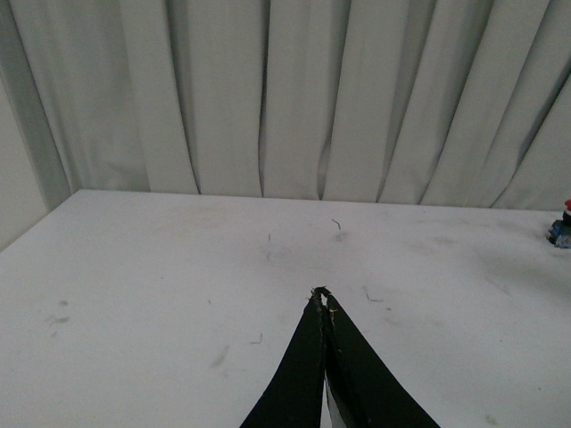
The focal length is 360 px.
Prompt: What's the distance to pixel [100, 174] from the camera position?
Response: 69.4 centimeters.

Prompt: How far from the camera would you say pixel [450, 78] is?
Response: 55.2 centimeters.

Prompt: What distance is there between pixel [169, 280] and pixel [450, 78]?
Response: 52.0 centimeters.

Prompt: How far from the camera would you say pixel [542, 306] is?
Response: 47.3 centimeters.

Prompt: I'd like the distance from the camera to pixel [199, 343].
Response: 39.7 centimeters.

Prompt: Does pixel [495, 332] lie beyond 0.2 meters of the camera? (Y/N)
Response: Y.

